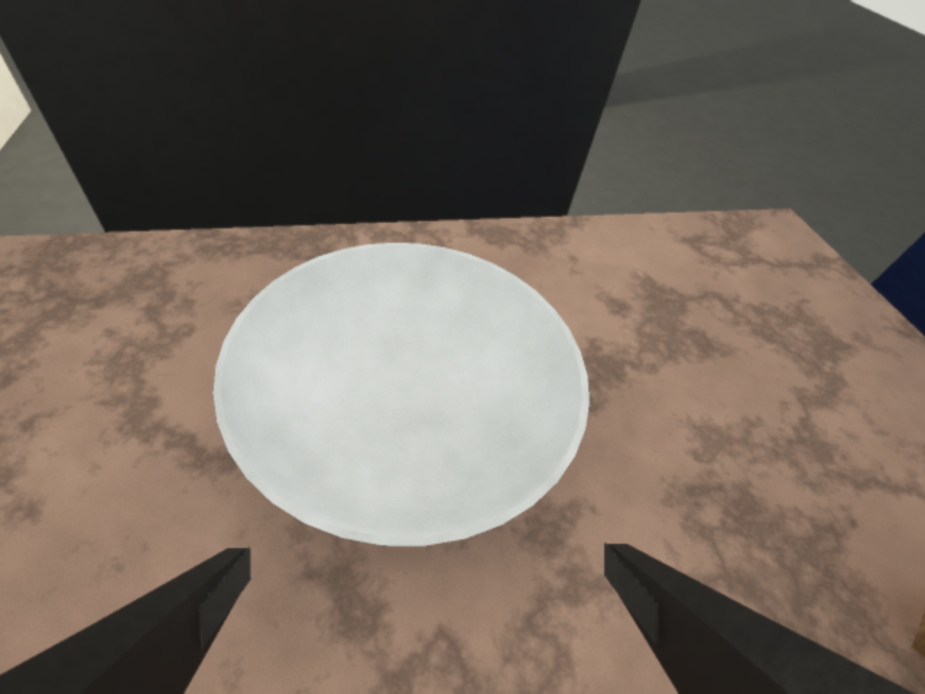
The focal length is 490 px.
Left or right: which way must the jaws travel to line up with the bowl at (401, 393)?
With respect to the fingers, the bowl at (401, 393) is located on the left.
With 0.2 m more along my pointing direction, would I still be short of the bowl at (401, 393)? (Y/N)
N.
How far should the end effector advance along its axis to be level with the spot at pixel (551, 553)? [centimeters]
Ignoring sideways offset, the spot at pixel (551, 553) is ahead of the fingertips along the gripper's axis by 6.0 cm.
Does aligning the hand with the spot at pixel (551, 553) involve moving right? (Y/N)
Y.
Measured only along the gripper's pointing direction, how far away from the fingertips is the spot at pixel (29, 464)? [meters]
Projected onto the approach axis, the distance from the fingertips to the spot at pixel (29, 464) comes to 0.071 m.
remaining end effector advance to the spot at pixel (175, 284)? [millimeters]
In the gripper's forward direction, the gap from the tips to the spot at pixel (175, 284) measures 151 mm.
